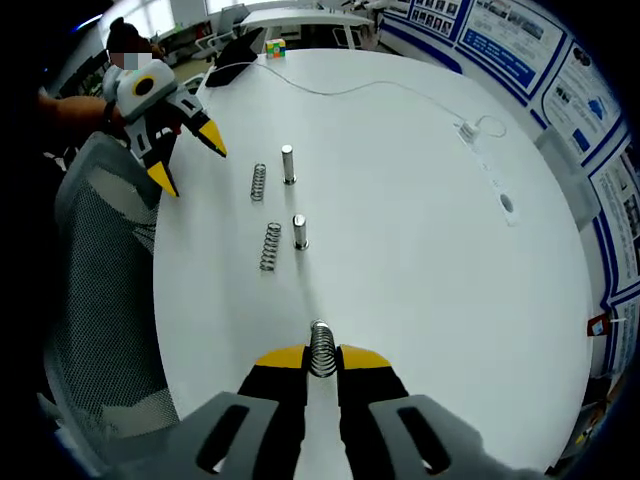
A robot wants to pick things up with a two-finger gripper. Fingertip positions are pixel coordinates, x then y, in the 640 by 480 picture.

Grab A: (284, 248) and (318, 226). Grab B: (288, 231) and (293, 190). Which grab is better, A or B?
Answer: A

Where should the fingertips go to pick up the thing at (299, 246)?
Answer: [[279, 236], [321, 233]]

